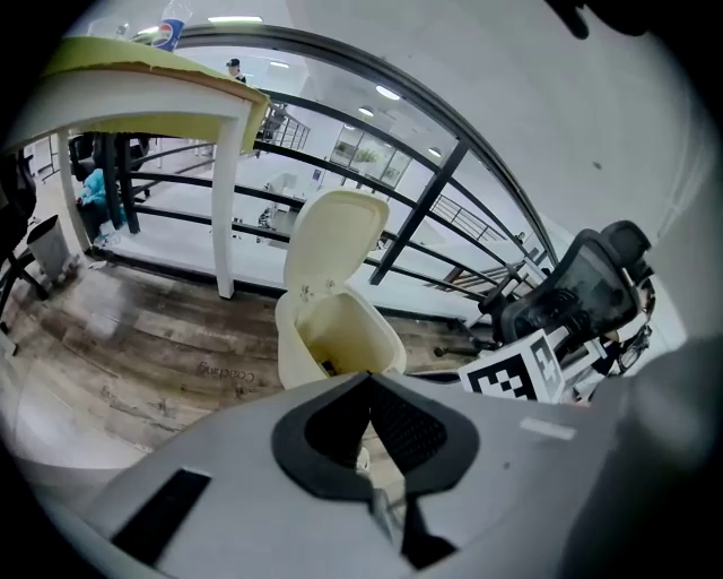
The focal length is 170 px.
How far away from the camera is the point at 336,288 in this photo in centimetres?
41.3

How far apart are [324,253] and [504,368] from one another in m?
0.30

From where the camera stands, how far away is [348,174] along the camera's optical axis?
22.38 inches

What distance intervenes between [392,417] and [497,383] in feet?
0.35

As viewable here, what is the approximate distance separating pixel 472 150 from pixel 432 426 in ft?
2.92

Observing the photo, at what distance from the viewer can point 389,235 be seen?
2.586ft

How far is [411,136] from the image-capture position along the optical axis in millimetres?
4372

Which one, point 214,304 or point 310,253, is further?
point 214,304

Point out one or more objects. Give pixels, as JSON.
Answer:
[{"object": "wood floor", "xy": [102, 338]}]

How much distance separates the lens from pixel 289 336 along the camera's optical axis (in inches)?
11.26

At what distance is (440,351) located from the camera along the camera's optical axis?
36.99 inches

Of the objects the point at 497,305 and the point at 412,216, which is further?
the point at 497,305

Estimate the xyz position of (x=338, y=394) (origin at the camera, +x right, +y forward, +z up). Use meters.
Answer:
(-0.012, 0.075, -0.052)

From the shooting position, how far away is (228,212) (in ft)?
1.41

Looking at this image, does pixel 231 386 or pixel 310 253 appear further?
pixel 231 386

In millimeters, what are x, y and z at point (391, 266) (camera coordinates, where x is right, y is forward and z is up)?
(151, 915, 118)

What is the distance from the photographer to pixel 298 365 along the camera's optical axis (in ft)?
0.95

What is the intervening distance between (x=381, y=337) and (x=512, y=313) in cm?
70.3
